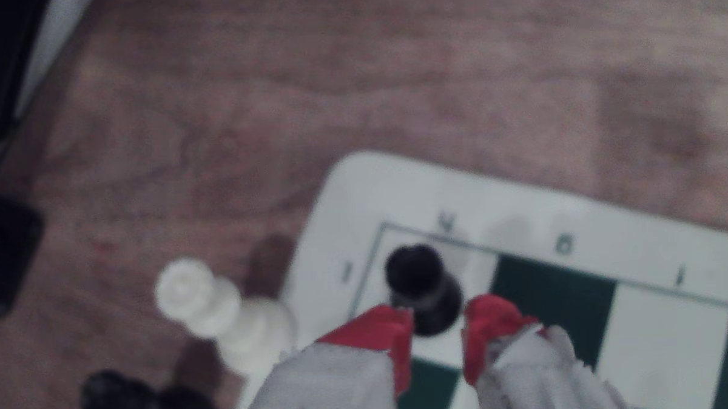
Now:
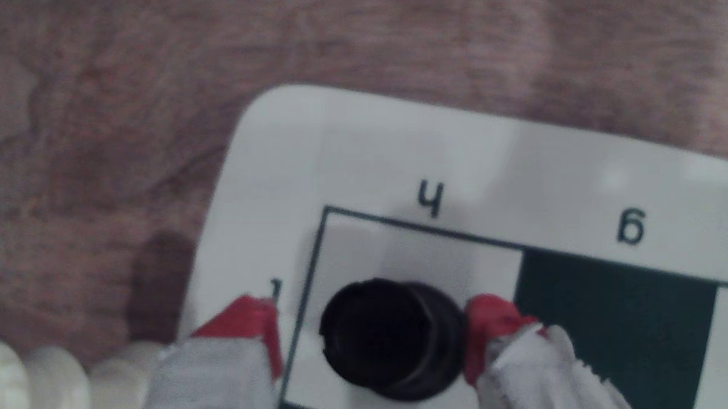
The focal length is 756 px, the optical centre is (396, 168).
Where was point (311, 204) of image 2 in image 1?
[374, 220]
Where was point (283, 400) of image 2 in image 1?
hidden
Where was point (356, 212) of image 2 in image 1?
[401, 227]
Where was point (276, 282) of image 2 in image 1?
[348, 264]
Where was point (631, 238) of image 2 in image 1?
[564, 250]
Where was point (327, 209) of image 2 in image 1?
[384, 224]
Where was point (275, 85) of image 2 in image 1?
[355, 151]
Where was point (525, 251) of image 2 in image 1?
[500, 255]
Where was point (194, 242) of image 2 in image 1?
[296, 241]
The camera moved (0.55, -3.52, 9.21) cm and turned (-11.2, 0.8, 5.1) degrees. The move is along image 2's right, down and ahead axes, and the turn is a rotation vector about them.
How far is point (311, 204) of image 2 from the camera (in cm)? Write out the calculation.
In image 1: (374, 220)
Lens distortion: small
With the camera's turn undone = (374, 220) rotated by (11.2, -0.8, -5.1) degrees = (361, 74)
Shift in y = 74 - 204 = -130 px
Pixels from centre = 74 - 168 = -94 px
Depth = (focal length · move down - pixels from centre · move ahead) / shift = (756 · (-3.52) - (-94) · 9.21) / (-130) = (-2661.12 - (-865.74)) / (-130) = -1795.38 / (-130) = 13.8 cm
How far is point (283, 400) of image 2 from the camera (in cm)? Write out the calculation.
In image 1: hidden, so can't triangulate
Depth by eye ≈ 13.2 cm
